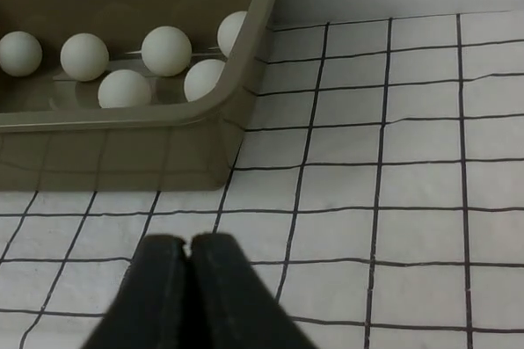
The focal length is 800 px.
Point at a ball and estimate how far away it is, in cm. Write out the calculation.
Position in the image: (166, 47)
Opposite edges: (141, 51), (191, 51)
Span in pixels = 191 - 141 = 50 px
Real span ≈ 3.9 cm
Depth = focal length · real span / span in pixels = 800 · 3.9 / 50 = 62.4 cm
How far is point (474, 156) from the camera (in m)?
0.478
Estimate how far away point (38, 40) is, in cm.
70.9
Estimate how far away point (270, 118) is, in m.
0.563
